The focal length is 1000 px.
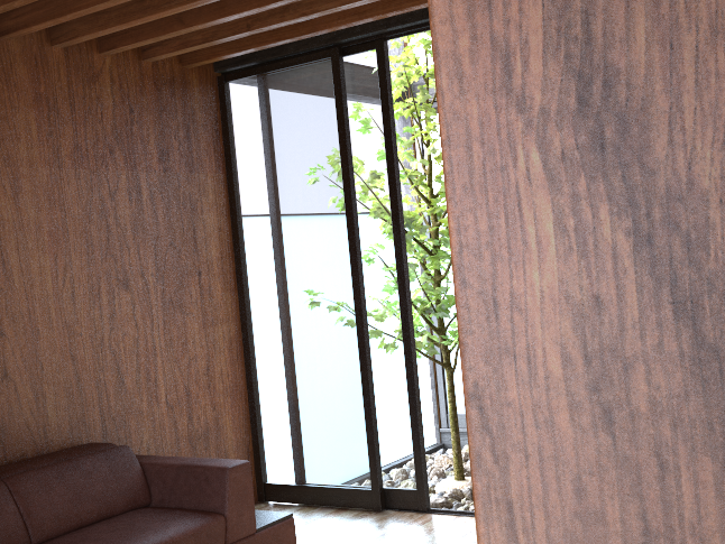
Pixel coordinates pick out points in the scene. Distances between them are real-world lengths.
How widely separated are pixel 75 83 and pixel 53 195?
0.54 metres

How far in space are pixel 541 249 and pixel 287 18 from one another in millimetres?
4172

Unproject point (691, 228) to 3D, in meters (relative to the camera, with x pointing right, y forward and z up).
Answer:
(0.09, 0.27, 0.01)

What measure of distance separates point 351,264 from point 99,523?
176 cm

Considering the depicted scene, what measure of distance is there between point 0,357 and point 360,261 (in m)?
1.76

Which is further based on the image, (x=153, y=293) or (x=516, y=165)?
(x=153, y=293)

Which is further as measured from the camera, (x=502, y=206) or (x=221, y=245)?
(x=221, y=245)

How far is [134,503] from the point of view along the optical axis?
3.98 m

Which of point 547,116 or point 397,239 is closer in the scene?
point 547,116

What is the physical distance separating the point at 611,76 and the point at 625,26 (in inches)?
0.5

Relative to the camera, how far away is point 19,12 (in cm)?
398

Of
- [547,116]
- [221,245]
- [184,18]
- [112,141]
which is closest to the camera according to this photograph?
[547,116]

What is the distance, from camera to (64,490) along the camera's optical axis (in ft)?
12.3

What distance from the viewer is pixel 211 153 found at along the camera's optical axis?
16.9ft

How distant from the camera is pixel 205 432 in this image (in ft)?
16.2

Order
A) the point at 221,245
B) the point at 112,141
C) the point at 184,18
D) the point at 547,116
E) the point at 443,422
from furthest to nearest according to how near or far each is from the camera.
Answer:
1. the point at 443,422
2. the point at 221,245
3. the point at 112,141
4. the point at 184,18
5. the point at 547,116

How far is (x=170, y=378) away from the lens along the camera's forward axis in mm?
4765

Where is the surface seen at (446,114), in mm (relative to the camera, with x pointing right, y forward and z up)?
(25, 303, 47)

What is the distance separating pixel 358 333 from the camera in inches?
191

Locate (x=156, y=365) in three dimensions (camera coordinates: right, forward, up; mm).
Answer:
(-982, 4694, -444)

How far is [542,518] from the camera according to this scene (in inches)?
11.6

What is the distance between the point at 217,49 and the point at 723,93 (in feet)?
15.7

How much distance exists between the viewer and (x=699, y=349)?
0.27 metres
